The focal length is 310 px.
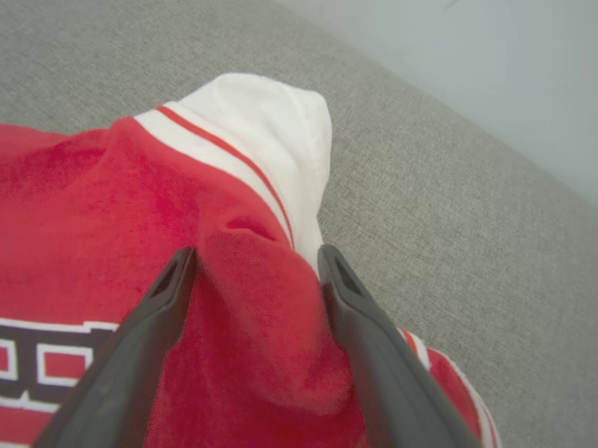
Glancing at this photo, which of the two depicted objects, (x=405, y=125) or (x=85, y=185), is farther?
(x=405, y=125)

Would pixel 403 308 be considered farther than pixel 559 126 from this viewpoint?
No

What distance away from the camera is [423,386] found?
0.204 ft

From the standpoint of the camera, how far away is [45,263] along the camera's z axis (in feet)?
0.306

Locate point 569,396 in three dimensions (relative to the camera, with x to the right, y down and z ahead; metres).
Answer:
(0.114, 0.073, 0.128)

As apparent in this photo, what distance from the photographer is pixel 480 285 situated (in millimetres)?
141

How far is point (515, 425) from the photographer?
0.117 m

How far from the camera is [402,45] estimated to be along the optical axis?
36.2cm

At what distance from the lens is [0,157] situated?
104 millimetres

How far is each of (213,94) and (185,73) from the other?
0.049m

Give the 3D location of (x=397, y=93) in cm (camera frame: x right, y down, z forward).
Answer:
(5.8, -7.7, 19.2)

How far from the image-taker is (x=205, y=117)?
0.119 m

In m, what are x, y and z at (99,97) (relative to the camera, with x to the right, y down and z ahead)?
(-0.093, -0.060, 0.137)

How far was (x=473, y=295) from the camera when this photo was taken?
13.8cm

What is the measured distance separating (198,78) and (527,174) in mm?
189

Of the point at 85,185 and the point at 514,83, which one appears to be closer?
the point at 85,185

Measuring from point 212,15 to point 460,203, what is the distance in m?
0.176

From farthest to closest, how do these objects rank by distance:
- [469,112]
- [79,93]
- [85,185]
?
[469,112] → [79,93] → [85,185]

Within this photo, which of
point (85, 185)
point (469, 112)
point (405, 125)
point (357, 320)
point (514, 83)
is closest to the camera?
point (357, 320)

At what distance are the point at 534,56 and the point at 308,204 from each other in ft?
1.067

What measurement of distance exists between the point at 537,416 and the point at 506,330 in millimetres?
35

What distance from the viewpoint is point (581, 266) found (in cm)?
16.4

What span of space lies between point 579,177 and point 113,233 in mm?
462
